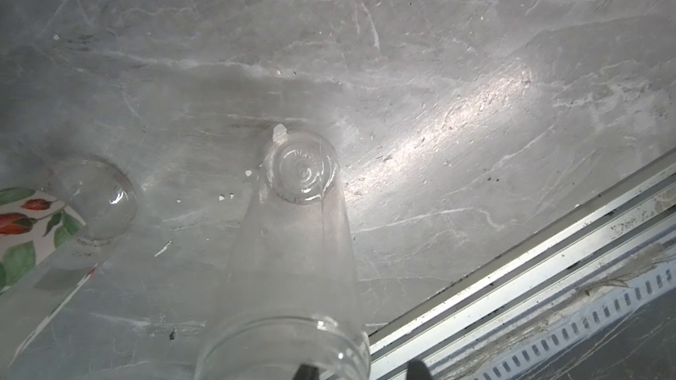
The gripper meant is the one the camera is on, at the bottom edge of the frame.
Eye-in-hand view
Does the labelled jar near (1, 244) appear on the left or right relative to the tool tip? Format: JSON
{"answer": "left"}

What is the distance between the camera and the labelled jar near (1, 244)? In millimeters, please. Format: JSON
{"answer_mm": 166}

